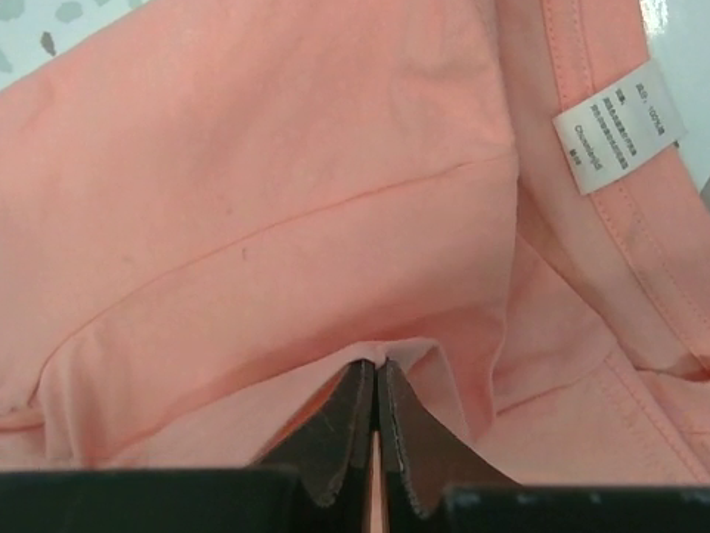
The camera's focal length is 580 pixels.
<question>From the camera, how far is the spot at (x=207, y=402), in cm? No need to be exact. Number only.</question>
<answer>23</answer>
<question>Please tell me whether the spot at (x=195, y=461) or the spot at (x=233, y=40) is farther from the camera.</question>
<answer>spot at (x=195, y=461)</answer>
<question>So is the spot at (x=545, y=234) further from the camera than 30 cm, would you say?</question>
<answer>No</answer>
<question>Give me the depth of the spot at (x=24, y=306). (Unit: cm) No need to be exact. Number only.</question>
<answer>24</answer>
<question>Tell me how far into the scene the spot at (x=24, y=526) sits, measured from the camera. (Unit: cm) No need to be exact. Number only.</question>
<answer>3</answer>
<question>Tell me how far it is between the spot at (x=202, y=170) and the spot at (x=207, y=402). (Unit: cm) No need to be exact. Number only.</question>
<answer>9</answer>
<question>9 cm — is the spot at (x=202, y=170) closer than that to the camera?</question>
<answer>No</answer>
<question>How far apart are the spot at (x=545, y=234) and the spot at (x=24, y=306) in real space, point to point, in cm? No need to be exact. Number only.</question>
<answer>21</answer>
